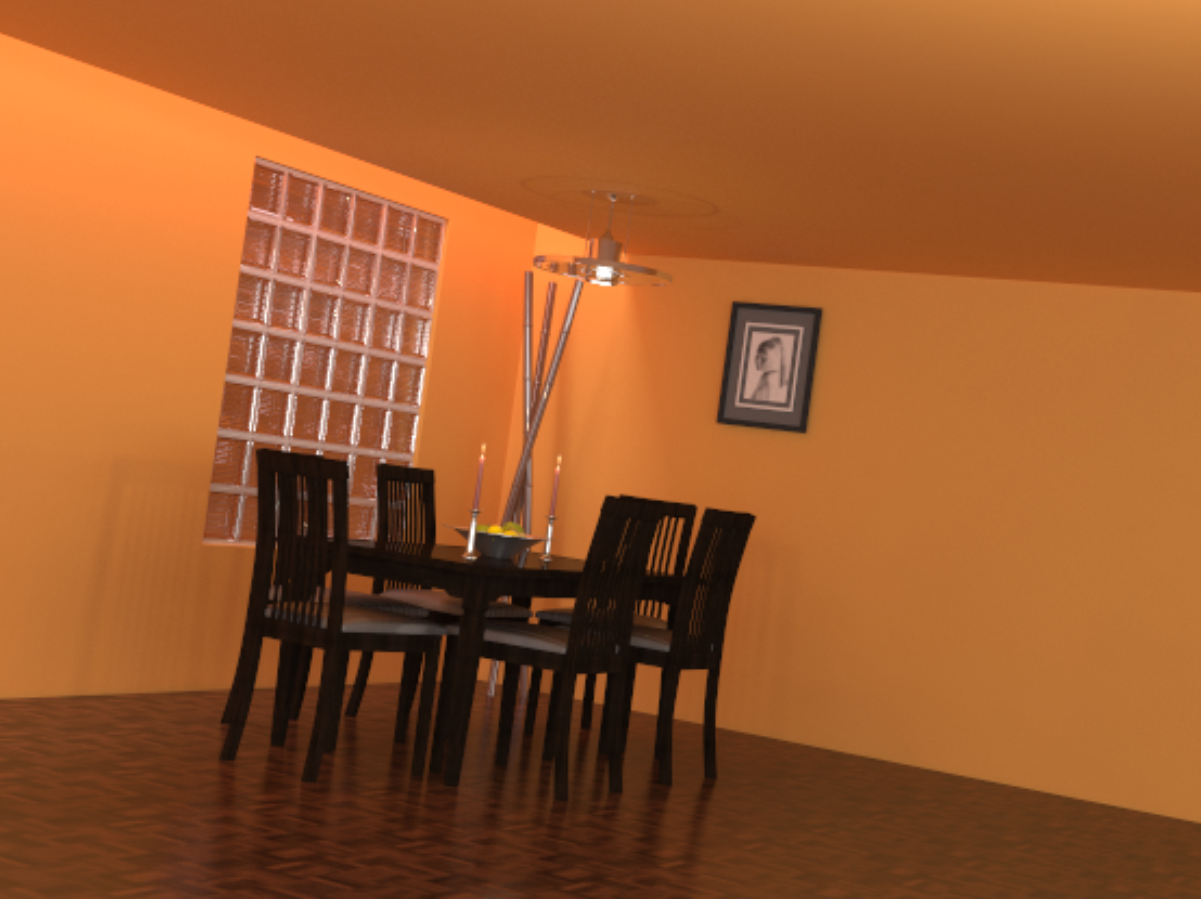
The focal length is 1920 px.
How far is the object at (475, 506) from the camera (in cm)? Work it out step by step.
Edges: (481, 446), (470, 559)
True size ~ 31.7 cm
Size in pixels = sqrt((481 - 470)**2 + (559 - 446)**2) = 114 px
Distance from the camera = focal length * true size / size in pixels = 1920 * 31.7 / 114 = 533.9 cm
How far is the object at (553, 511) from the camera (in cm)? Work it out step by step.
Edges: (560, 456), (545, 567)
True size ~ 34.1 cm
Size in pixels = sqrt((560 - 545)**2 + (567 - 456)**2) = 112 px
Distance from the camera = focal length * true size / size in pixels = 1920 * 34.1 / 112 = 584.6 cm
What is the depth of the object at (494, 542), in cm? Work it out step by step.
Edges: (455, 538), (533, 538)
True size ~ 23.0 cm
Size in pixels = 533 - 455 = 78 px
Distance from the camera = focal length * true size / size in pixels = 1920 * 23.0 / 78 = 566.2 cm
